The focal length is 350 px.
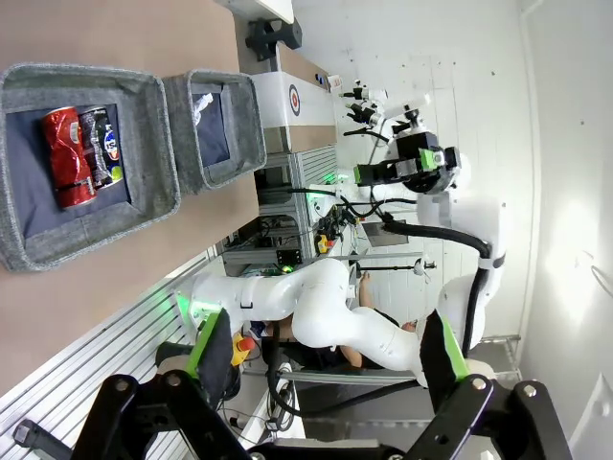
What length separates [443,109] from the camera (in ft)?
9.63

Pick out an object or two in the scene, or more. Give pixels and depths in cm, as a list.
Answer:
- red can (66, 158): 34.4 cm

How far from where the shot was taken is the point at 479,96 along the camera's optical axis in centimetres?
279.0

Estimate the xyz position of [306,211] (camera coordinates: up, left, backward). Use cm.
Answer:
(12.2, 2.0, -186.2)

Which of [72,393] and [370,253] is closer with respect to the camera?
[72,393]

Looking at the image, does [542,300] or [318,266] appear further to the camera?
[542,300]

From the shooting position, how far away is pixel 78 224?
402 millimetres

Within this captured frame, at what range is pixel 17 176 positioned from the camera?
0.30 metres

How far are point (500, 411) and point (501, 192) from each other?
3467 mm

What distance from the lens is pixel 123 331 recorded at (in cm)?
63.3

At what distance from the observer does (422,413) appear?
2.81 metres

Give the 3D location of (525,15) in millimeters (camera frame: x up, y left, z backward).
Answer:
(2003, -1978, -2292)

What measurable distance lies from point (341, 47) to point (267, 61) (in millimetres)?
771

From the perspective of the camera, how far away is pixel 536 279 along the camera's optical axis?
9.828 feet

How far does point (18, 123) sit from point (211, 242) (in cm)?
48.6

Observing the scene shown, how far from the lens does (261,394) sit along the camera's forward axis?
106.5 cm

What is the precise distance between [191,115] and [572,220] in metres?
2.79

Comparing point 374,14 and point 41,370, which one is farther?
point 374,14
